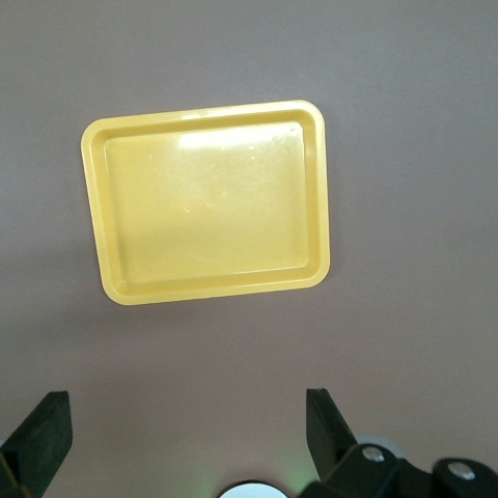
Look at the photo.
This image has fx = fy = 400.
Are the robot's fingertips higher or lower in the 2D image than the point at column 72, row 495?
higher
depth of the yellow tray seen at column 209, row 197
587 mm
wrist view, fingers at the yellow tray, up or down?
up
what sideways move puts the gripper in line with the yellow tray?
right by 6 mm
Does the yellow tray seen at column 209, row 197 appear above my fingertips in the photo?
yes
